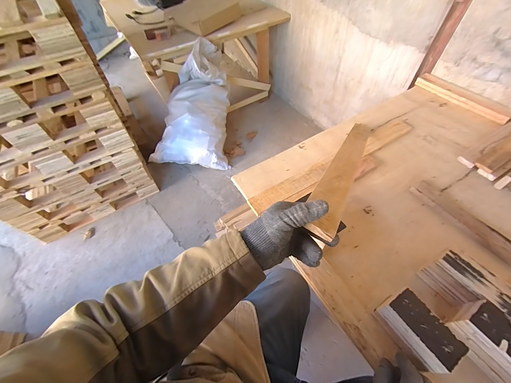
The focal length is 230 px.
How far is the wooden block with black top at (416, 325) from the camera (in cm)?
42.0
